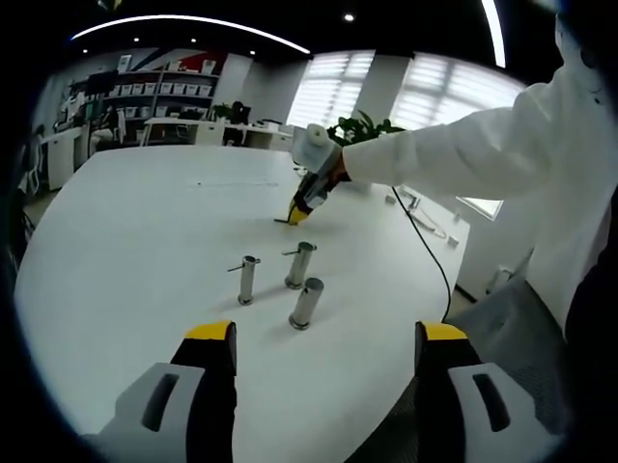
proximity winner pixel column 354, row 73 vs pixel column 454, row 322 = Pixel column 454, row 322.
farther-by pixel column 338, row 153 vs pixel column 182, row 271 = 10.6cm.
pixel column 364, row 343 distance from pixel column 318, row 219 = 32.7cm.
